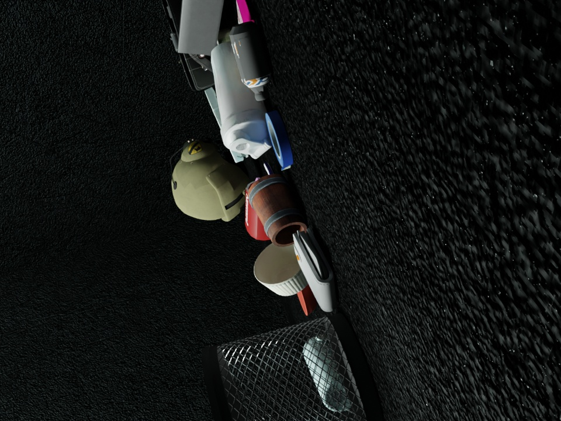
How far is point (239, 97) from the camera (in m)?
0.925
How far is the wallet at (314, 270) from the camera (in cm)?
85.1
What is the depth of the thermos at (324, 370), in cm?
107.1
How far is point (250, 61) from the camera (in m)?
0.758
